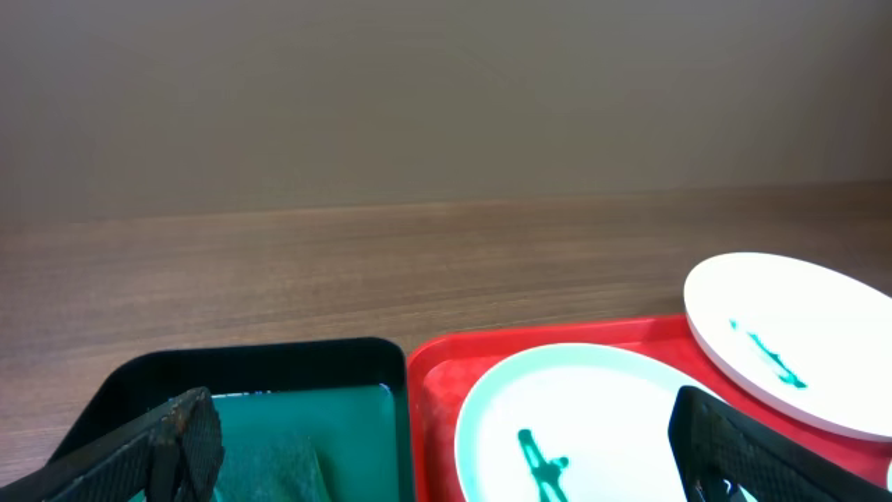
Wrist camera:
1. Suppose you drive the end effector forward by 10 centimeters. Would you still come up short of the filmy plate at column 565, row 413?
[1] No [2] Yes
2
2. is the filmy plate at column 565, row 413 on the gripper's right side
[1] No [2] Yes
2
